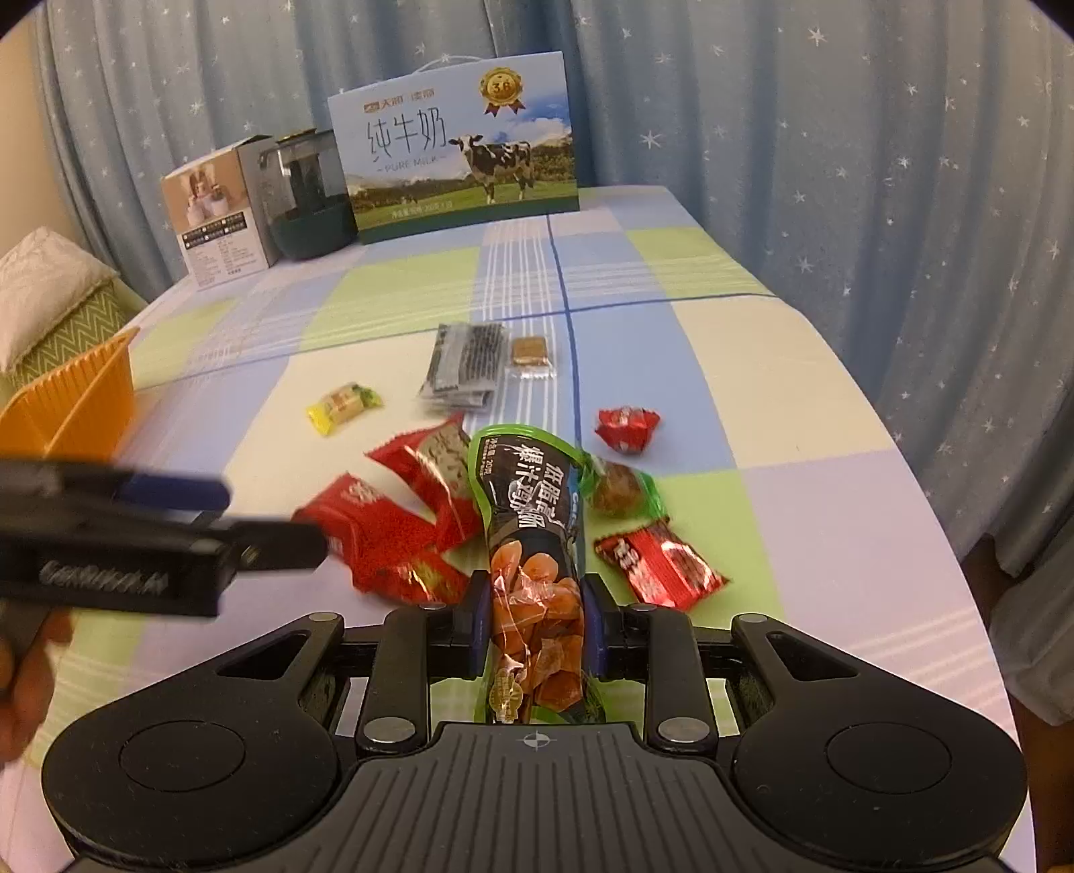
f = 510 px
- Depth-wise, which is further back, the long green-edged snack pack @ (531, 511) or the green-wrapped sweet @ (618, 491)?
- The green-wrapped sweet is deeper.
- What is the depth value of the biscuit @ (531, 353)?
- Depth: 11.9 in.
- Pick the farther one: the small red candy @ (628, 430) or the milk carton box @ (457, 148).
- The milk carton box is the more distant one.
- The small red candy @ (628, 430): how wide?
- Approximately 1.1 in.
